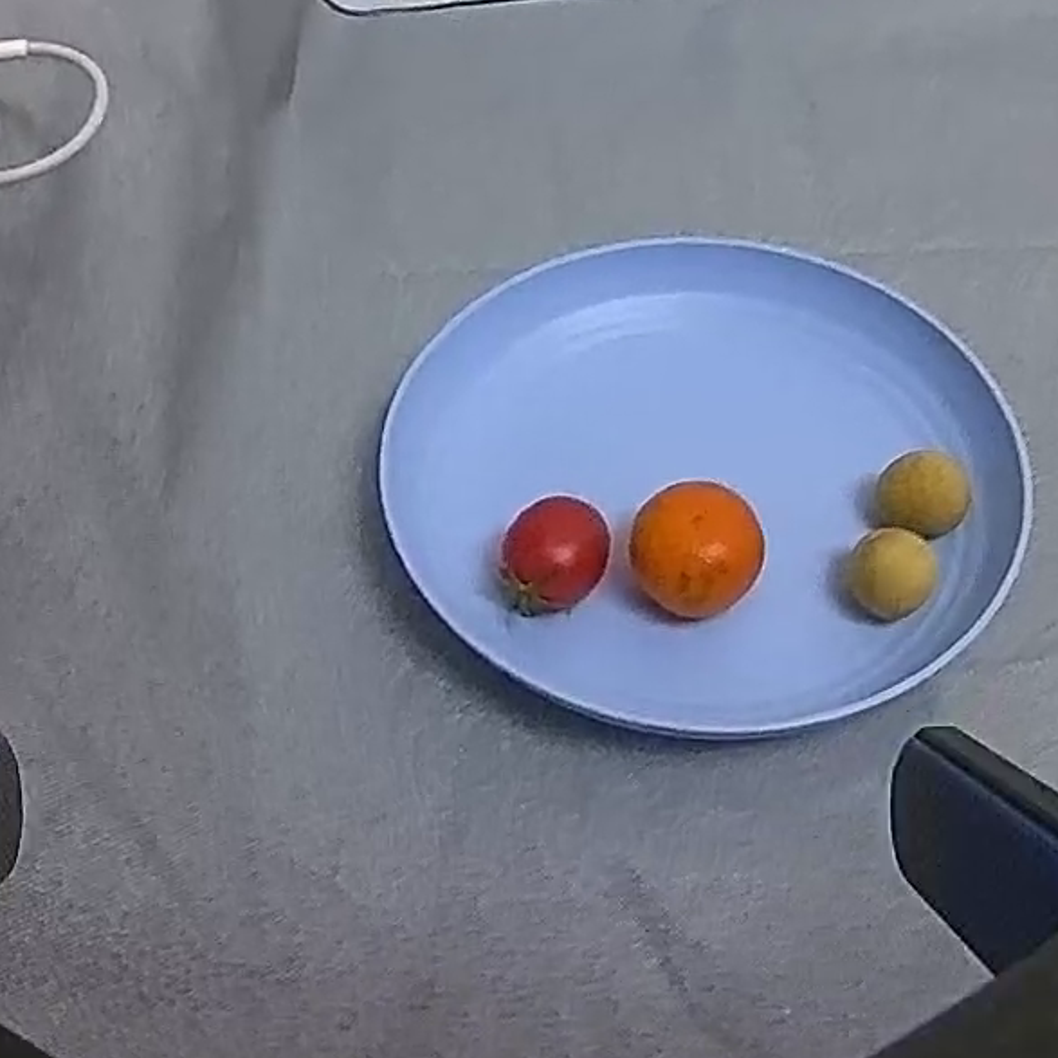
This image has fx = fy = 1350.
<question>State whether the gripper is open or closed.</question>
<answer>The gripper is open.</answer>
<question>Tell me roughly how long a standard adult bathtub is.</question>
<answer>A standard bathtub is about 1.5 to 1.7 metres long.</answer>
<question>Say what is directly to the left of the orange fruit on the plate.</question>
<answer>A small red tomato is directly to the left of the orange fruit.</answer>
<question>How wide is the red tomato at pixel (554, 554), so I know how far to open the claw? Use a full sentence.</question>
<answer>The width across the red tomato at pixel (554, 554) works out to 3.6cm.</answer>
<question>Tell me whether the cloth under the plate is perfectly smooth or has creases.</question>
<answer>The cloth has some creases in it.</answer>
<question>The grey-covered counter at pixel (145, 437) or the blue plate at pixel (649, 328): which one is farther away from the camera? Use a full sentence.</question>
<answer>Comparing the grey-covered counter at pixel (145, 437) with the blue plate at pixel (649, 328), the object at greater depth is the blue plate.</answer>
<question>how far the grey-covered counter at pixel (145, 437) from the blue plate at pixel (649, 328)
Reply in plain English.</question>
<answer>Straight-line distance, the grey-covered counter at pixel (145, 437) to the blue plate at pixel (649, 328): 18.0cm.</answer>
